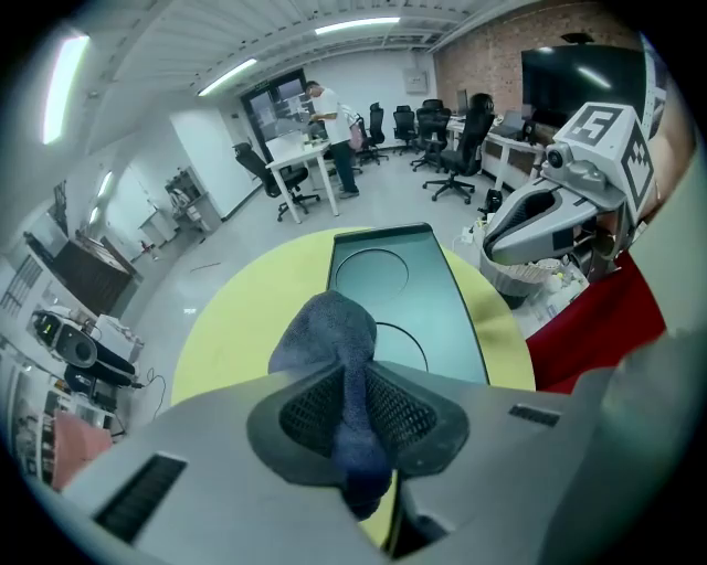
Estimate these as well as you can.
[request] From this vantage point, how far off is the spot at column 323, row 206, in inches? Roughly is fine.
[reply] roughly 85 inches
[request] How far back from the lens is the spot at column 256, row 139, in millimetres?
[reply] roughly 3590 millimetres
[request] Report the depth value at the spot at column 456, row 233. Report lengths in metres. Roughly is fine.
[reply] roughly 1.38 metres
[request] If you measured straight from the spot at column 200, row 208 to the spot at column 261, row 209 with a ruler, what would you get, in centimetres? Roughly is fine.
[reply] roughly 123 centimetres
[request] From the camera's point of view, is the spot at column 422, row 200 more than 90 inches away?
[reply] no
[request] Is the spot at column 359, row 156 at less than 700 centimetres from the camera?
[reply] yes
